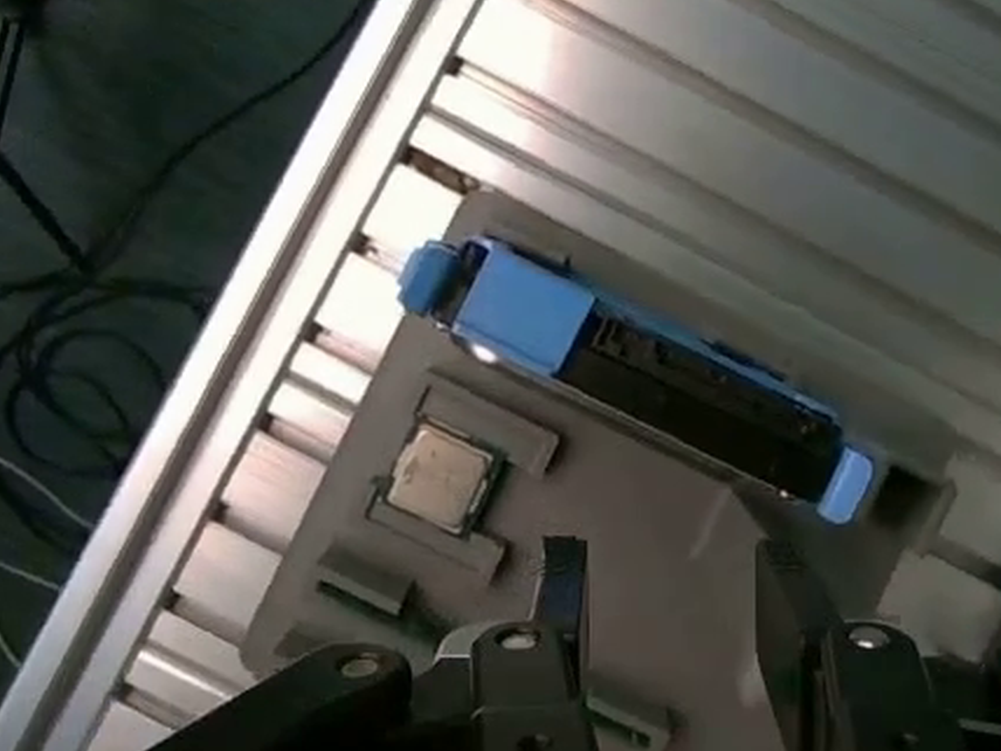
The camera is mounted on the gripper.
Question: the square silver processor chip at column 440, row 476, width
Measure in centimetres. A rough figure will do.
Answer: 4 centimetres.

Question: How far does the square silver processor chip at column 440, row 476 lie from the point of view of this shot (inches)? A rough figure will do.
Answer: 14 inches.

